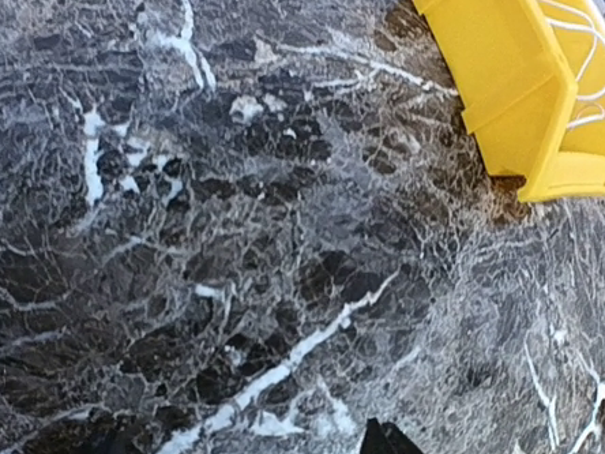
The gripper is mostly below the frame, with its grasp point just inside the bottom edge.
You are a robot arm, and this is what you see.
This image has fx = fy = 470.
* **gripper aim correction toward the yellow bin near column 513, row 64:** 5.8 inches to the right / 2.7 inches up
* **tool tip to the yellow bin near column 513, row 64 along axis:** 6.5 inches
